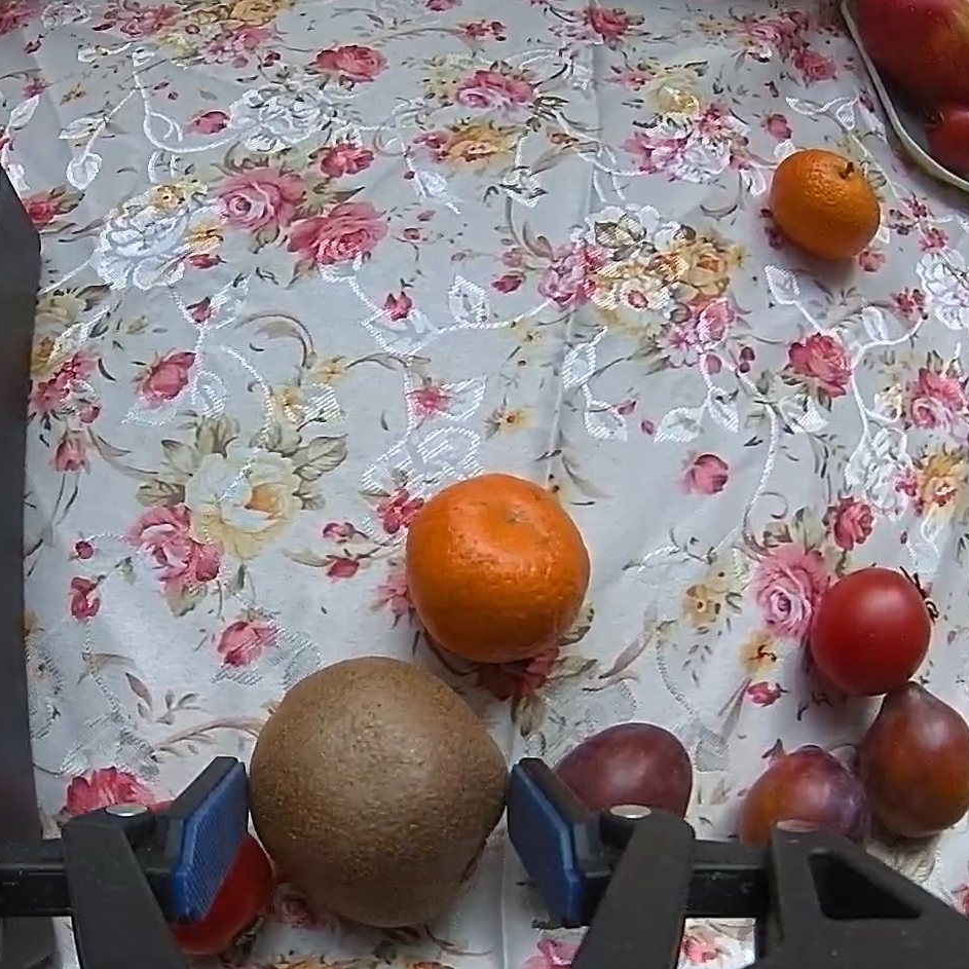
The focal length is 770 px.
Someone behind the camera is looking at the kiwi. Which way should they turn their head to see the red pear, right or left? Answer: right
Would the tomato at column 871, row 630 have to move rightward in the image to sit directly above or below the kiwi? Answer: no
